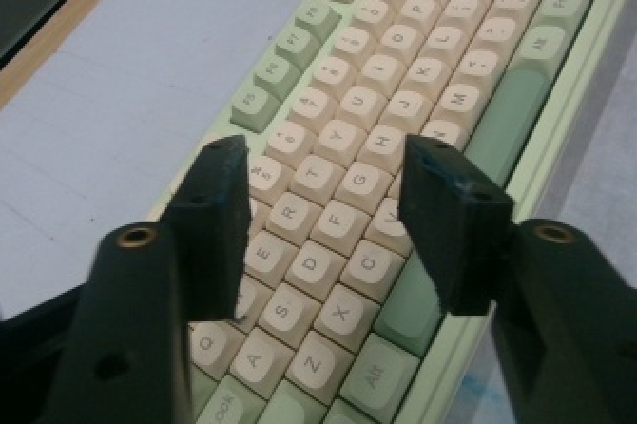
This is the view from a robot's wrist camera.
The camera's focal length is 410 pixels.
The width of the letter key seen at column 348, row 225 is 1.6 cm.
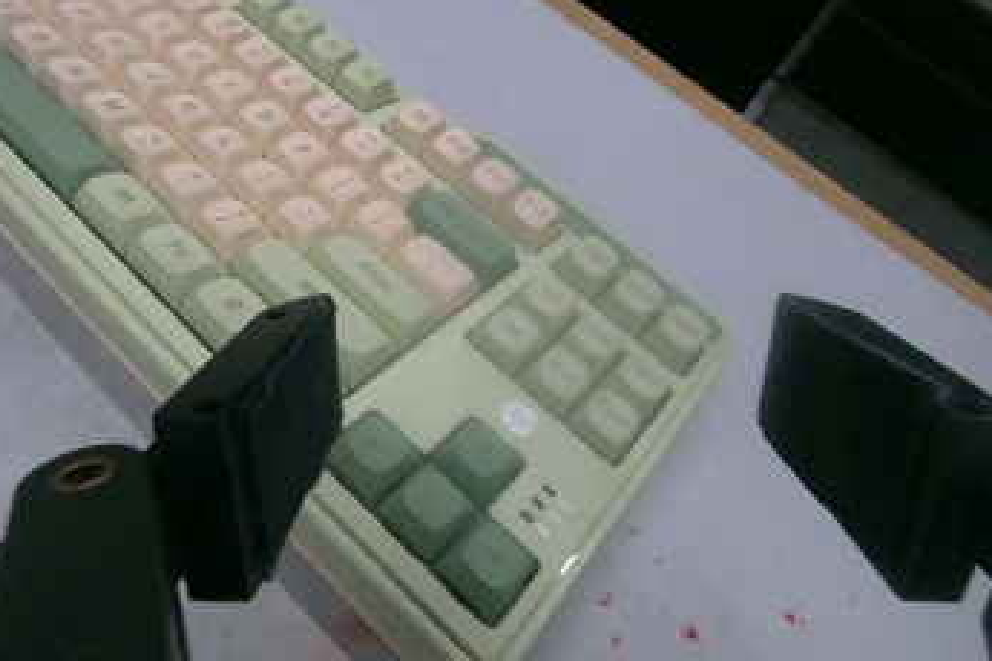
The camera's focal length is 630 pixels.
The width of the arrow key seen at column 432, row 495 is 1.7 cm.
